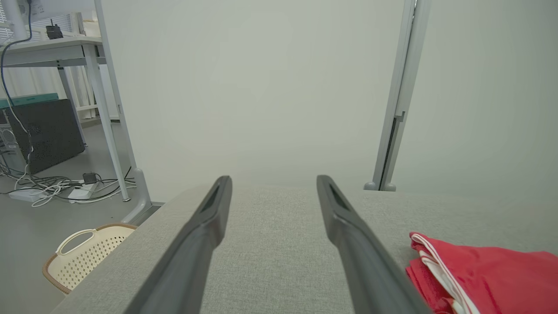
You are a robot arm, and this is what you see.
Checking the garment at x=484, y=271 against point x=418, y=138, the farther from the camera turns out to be point x=418, y=138.
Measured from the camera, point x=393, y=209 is 40.0 cm away.
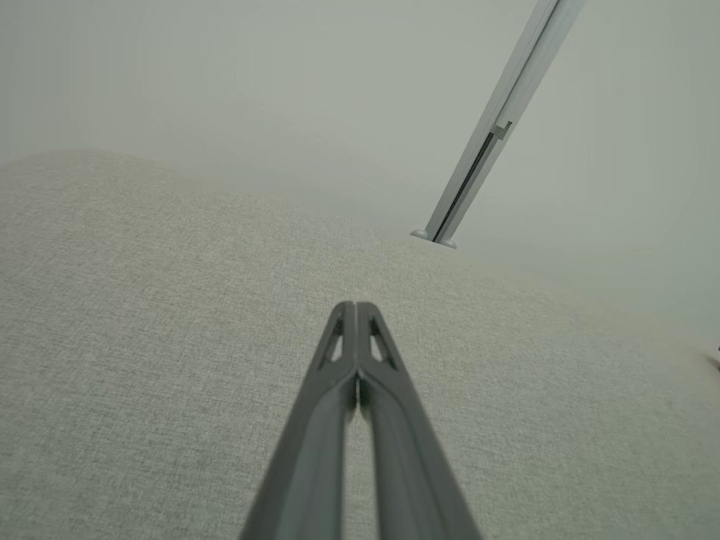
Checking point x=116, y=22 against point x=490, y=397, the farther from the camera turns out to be point x=116, y=22.
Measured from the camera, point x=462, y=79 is 66.7 cm away.
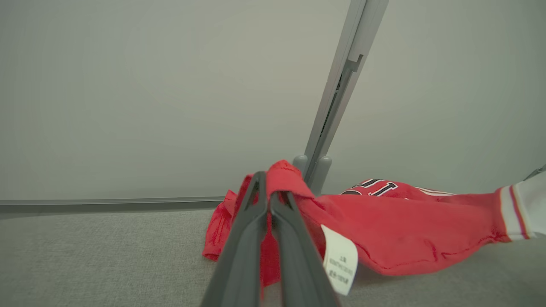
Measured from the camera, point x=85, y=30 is 27.6 cm away.
